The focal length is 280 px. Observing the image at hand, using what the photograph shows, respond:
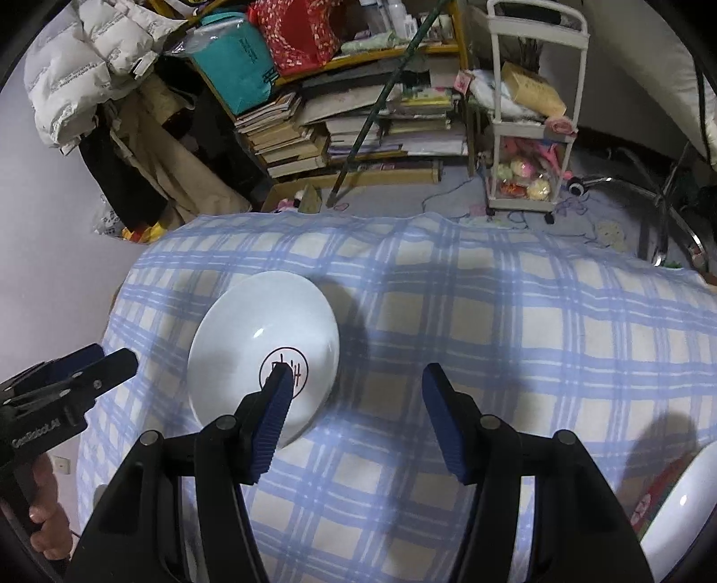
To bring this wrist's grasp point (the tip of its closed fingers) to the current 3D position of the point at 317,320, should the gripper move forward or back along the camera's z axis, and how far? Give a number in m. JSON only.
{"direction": "forward", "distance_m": 0.040}

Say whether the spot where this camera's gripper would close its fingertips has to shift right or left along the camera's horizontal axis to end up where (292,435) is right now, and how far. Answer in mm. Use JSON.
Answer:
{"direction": "left", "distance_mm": 34}

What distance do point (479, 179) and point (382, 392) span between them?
0.798 m

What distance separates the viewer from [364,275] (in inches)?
8.19

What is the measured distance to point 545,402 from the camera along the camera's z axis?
0.434ft

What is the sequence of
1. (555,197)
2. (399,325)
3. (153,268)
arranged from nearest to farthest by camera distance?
(399,325) → (153,268) → (555,197)

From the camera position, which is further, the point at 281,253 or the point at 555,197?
the point at 555,197

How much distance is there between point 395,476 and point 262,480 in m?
0.093

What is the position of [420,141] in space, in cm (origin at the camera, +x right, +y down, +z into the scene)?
(18.3, -45.6, 70.3)

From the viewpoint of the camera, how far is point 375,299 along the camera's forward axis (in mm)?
197

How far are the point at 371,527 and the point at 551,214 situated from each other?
0.801 meters

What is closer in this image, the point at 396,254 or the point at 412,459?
the point at 412,459

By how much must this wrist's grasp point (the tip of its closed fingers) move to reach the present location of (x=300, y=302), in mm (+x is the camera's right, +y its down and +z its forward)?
(-37, -33, 42)

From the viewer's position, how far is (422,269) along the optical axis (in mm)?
199

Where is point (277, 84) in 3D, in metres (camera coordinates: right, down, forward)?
(-0.214, -0.570, 0.557)

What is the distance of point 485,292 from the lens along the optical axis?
0.176 metres

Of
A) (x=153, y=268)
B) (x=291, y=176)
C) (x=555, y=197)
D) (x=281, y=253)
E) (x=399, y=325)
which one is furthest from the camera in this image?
(x=291, y=176)

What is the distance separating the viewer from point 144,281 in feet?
1.044

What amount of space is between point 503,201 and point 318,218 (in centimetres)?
55.5

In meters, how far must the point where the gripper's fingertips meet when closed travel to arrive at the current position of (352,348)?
0.056

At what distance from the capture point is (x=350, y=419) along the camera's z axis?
0.543 feet

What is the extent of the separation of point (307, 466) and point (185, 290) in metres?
0.227

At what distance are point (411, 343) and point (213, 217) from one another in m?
0.374

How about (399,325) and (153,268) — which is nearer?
(399,325)

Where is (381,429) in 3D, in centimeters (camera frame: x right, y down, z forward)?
(1.5, 8.2, 15.8)

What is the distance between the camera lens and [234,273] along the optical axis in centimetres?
24.9

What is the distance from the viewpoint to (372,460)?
0.150 m
